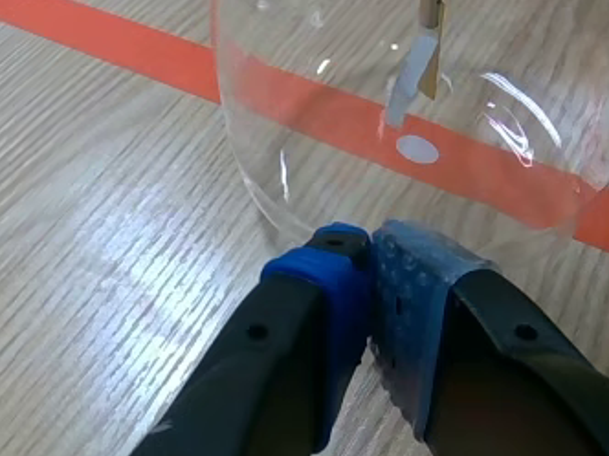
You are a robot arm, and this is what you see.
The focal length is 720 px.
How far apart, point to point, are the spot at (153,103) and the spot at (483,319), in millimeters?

Somewhere around 136 millimeters.

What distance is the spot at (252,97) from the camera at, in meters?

It's 0.208 meters away.

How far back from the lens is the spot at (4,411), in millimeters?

Roughly 158 millimeters from the viewpoint.

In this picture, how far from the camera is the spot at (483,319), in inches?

The depth is 4.4 inches.

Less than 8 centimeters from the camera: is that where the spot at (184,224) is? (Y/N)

N

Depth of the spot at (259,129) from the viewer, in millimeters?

Its depth is about 201 millimeters.

